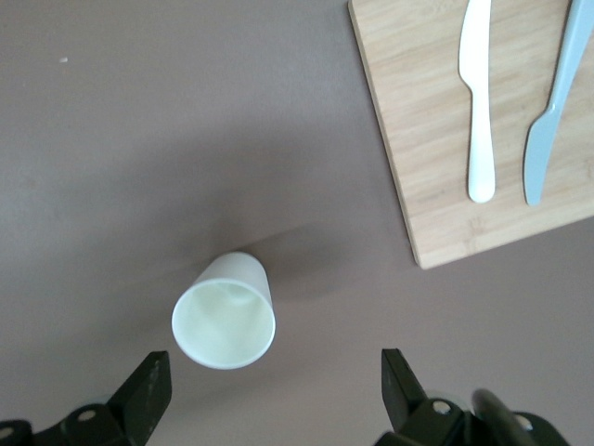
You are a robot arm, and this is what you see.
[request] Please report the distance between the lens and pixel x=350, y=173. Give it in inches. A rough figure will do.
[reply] Approximately 13 in.
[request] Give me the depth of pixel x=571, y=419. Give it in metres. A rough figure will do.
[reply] It's roughly 0.41 m from the lens.
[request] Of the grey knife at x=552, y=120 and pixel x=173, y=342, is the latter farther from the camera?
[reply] Yes
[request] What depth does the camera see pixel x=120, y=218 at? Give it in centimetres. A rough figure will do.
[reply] About 32 cm from the camera.
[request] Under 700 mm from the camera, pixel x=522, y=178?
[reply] Yes
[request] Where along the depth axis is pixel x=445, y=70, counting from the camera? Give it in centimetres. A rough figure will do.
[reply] About 28 cm.
